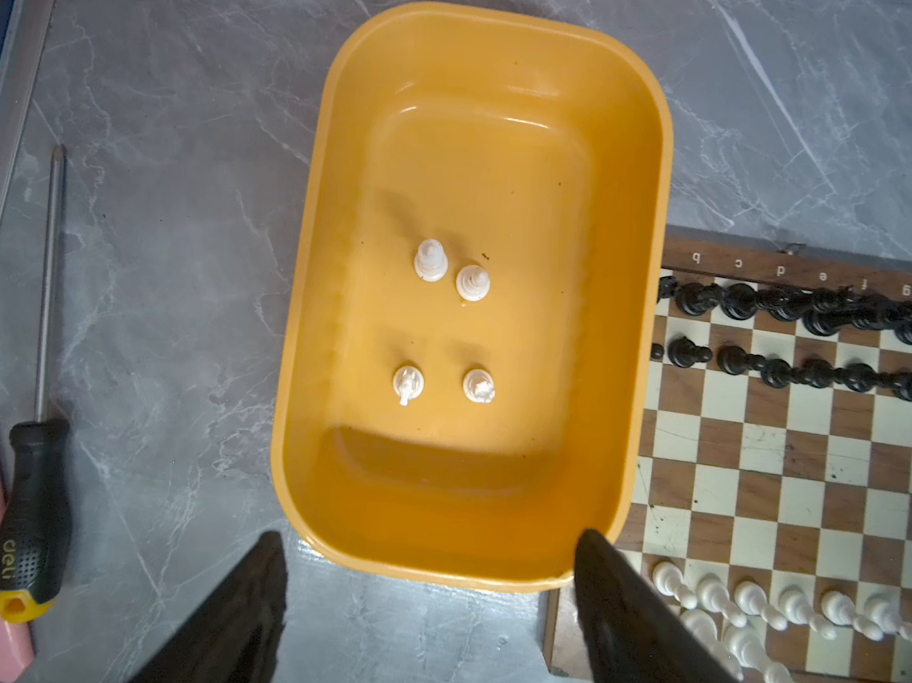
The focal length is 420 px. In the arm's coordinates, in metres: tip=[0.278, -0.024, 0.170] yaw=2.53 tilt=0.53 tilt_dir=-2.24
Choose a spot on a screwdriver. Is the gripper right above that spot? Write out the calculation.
Screwdriver: pixel (34, 500)
Spot straight below the gripper: (419, 423)
Error right in the image: about -0.208 m
Error up in the image: about -0.033 m
Image right, in the arm's axes = (cos(yaw), sin(yaw)) = (cos(2.53), sin(2.53)) = (-0.819, 0.574)
Image up, in the arm's axes = (-sin(yaw), cos(yaw)) = (-0.574, -0.819)
Move = error right * image right + error up * image up = -0.208 * (-0.819, 0.574) + (-0.033) * (-0.574, -0.819) = (0.189, -0.092) m
Target = tip + move = (0.278, -0.024) + (0.189, -0.092) = (0.467, -0.116) m
Distance to move = sqrt(0.189^2 + (-0.092)^2) = 0.210 m
Lined up (within 0.02 m)? 0.210 >= 0.02, so no
